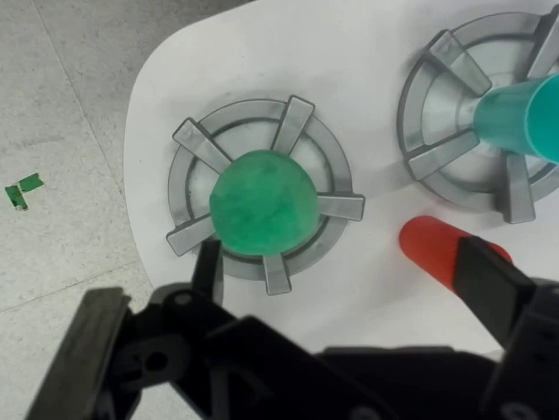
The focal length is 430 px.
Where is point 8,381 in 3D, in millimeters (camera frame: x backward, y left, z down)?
(-860, 558, 352)

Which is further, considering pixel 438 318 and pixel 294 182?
pixel 438 318

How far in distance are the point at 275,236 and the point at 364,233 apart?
7.7 cm

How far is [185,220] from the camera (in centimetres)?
30.7

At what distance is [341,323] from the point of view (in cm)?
32.7

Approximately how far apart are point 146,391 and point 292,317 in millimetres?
675

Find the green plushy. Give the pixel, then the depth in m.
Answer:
(264, 202), 0.269 m

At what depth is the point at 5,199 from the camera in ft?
2.56

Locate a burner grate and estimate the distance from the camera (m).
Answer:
[342, 205], 0.288 m

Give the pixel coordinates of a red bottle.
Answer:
(428,249)

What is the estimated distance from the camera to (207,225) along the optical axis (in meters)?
0.29

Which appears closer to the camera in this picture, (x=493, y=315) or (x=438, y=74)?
(x=493, y=315)

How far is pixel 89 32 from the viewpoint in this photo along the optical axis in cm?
71.8

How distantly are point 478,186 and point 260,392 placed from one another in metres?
0.26

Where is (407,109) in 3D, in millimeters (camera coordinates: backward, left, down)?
(-286, -85, -66)

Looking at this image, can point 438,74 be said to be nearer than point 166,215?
Yes

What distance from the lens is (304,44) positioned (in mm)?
293

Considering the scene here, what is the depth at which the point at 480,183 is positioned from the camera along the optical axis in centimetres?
29.6

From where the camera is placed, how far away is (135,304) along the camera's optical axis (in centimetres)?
82.8

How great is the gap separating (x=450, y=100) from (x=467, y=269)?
0.17 metres
